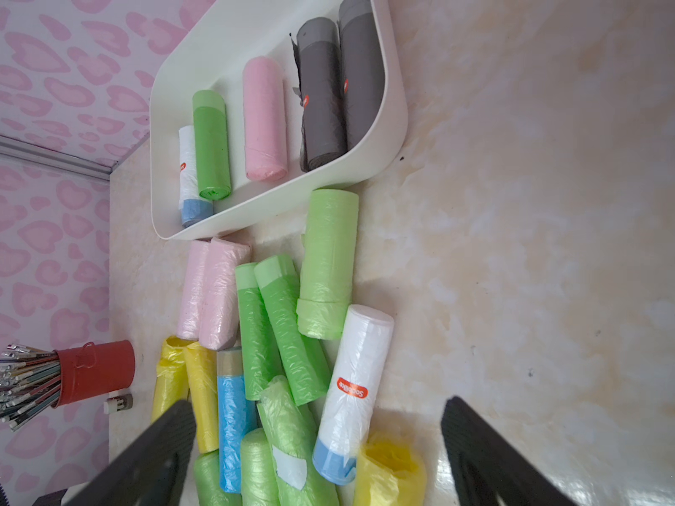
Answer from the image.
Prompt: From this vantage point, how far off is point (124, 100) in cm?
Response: 52.2

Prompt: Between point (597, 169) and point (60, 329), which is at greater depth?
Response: point (60, 329)

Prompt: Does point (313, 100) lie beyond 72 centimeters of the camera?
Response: No.

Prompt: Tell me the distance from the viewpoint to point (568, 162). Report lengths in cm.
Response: 22.3

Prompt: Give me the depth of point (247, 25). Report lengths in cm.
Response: 37.4

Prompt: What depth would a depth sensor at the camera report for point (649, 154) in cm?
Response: 20.3

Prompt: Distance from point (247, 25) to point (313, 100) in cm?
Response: 19.1

